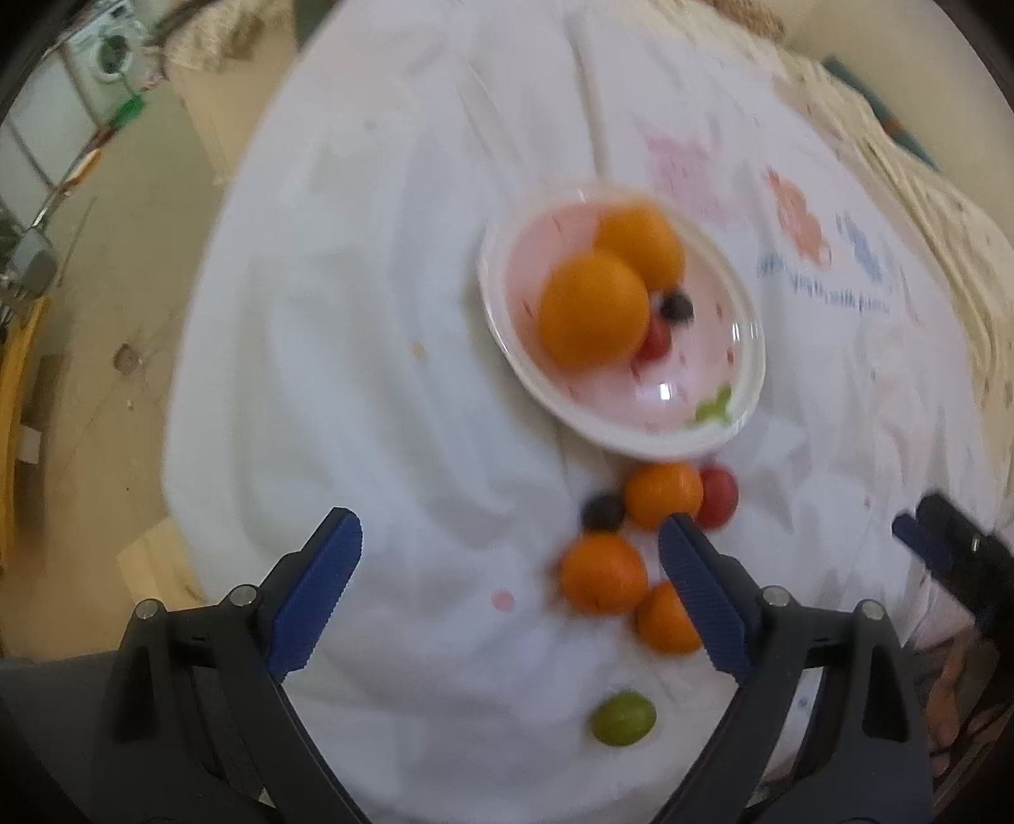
Input: In the camera's frame, what displacement brings the orange near 593,310 to where the red fruit near 720,504 is? Give left/right, up/down and forward/back. [cm] Count right and up and forward as positive.
Output: +8, -10, +1
Input: Looking at the picture, is the green fruit near 621,719 down or up from the orange near 593,310? Just say which.
Output: down
Input: width of the orange near 593,310 less than 3 cm?
Output: no
